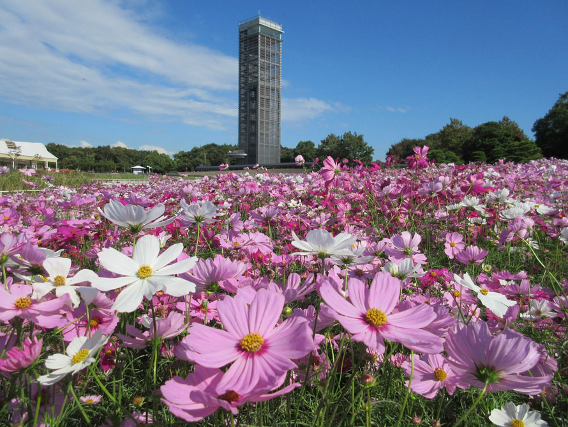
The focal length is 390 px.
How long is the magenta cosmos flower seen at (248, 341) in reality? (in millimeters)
86 mm
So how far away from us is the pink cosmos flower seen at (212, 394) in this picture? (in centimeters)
24.3 cm
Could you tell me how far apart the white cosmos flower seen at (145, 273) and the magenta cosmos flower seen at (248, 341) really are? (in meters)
0.081 m
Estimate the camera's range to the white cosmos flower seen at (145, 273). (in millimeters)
258 mm
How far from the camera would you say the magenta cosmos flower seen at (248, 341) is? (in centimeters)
24.7 cm
